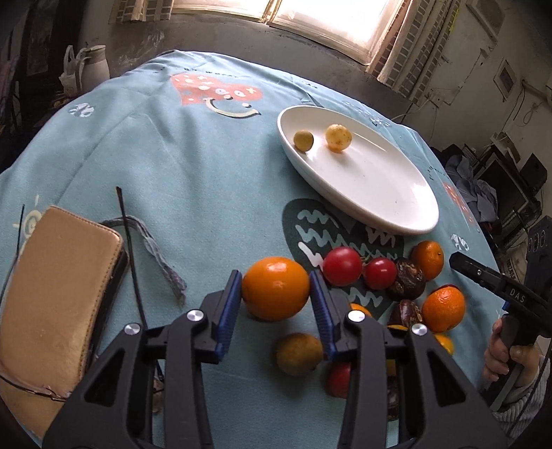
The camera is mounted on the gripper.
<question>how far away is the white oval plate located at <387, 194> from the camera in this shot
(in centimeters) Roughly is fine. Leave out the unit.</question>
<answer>27</answer>
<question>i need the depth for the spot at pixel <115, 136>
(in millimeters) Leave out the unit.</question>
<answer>162</answer>
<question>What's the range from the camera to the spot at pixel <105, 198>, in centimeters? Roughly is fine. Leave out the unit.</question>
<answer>13</answer>
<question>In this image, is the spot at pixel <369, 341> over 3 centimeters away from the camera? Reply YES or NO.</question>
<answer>YES</answer>
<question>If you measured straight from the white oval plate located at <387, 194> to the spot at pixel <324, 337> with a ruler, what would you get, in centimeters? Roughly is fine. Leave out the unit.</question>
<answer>25</answer>
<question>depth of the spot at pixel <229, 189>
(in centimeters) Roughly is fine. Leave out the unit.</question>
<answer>18</answer>
